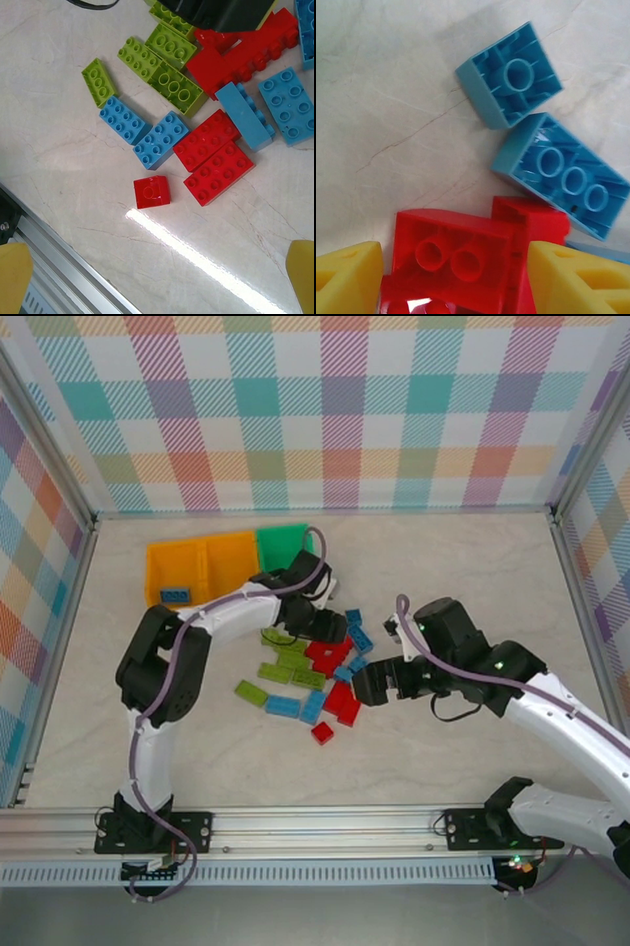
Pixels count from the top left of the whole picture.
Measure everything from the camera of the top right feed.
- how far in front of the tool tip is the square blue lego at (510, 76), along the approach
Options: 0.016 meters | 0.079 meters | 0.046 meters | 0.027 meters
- 0.046 meters
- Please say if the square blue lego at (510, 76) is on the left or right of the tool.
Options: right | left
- right
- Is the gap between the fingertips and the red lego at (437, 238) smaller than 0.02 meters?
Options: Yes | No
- Yes
